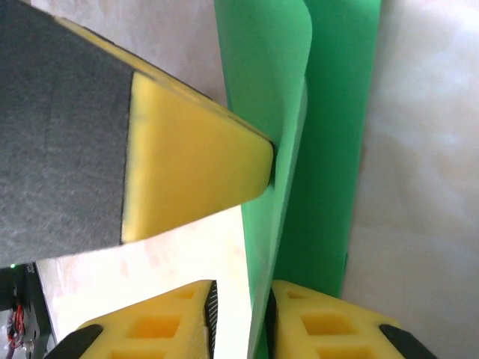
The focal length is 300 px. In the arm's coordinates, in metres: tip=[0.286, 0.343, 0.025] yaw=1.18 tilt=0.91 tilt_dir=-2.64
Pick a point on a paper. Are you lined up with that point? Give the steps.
Paper: pixel (329, 149)
Spot straight below the gripper: (262, 287)
Error right in the image ≈ 0.027 m
Error up in the image ≈ 0.045 m
Image right, in the arm's axes = (cos(yaw), sin(yaw)) = (cos(1.18), sin(1.18)) = (0.381, 0.925)
Image up, in the arm's axes = (-sin(yaw), cos(yaw)) = (-0.925, 0.381)
Move = error right * image right + error up * image up = 0.027 * (0.381, 0.925) + 0.045 * (-0.925, 0.381) = (-0.031, 0.042) m
Goal = tip + move = (0.286, 0.343) + (-0.031, 0.042) = (0.255, 0.385) m
Length of the move = sqrt((-0.031)^2 + 0.042^2) = 0.052 m
Lined up (within 0.02 m)? 0.052 >= 0.02, so no
